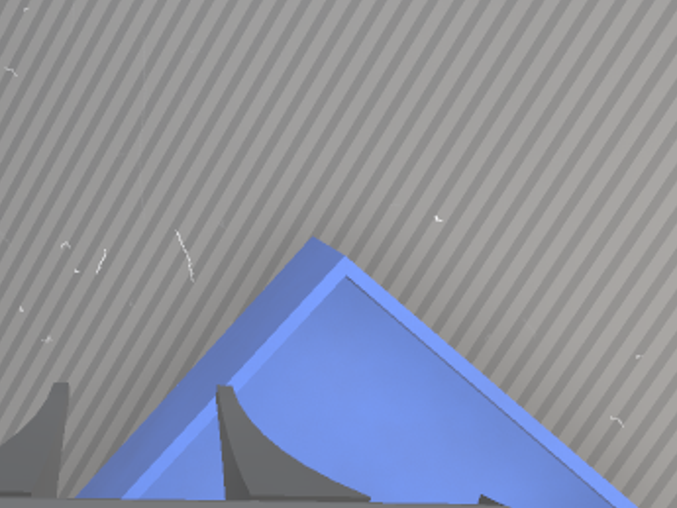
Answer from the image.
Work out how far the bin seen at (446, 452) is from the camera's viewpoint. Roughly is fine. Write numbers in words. Thirty-two centimetres.
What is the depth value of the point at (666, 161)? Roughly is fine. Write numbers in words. Thirty-two centimetres.
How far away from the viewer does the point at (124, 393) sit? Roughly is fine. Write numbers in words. Twenty-nine centimetres.
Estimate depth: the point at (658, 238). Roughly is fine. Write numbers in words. Thirty-two centimetres.
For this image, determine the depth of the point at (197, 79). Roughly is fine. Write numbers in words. Twenty-eight centimetres.
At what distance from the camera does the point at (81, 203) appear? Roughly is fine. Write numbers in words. Twenty-eight centimetres.
